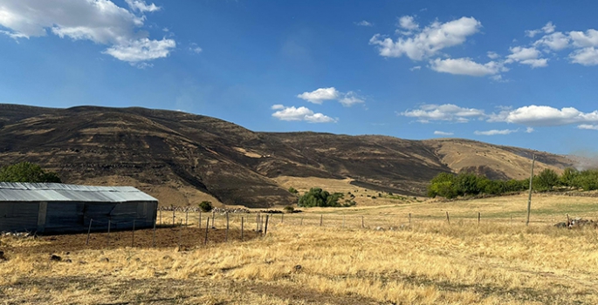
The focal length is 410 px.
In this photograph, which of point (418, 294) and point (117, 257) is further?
point (117, 257)

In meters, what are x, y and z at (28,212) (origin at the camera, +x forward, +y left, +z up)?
(34.53, 22.63, -5.00)

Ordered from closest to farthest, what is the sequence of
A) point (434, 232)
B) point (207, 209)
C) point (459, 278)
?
point (459, 278) → point (434, 232) → point (207, 209)

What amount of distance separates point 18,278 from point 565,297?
20.7 meters

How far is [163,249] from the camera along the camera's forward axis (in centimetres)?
2580

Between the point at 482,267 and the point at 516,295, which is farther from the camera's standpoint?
the point at 482,267

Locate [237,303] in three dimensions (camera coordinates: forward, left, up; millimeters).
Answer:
(12570, 1887, -4610)

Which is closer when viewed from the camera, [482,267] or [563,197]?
[482,267]

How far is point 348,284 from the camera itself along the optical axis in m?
15.7

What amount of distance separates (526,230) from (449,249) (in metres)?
9.80

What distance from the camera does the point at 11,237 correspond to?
1188 inches

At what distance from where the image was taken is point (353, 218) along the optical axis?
58.0 meters

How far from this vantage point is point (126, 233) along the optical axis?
36.3 metres

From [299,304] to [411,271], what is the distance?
27.1 ft

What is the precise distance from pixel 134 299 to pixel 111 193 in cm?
3493

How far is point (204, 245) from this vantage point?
27.8 meters

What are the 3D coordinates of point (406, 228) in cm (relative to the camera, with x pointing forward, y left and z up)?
(3875, -1007, -717)

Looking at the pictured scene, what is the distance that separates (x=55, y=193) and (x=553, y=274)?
131ft

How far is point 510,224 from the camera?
38.4m

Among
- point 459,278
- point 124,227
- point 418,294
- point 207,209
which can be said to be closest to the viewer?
point 418,294

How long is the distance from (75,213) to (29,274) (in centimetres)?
2339

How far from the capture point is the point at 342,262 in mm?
20969

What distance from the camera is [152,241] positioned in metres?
30.1
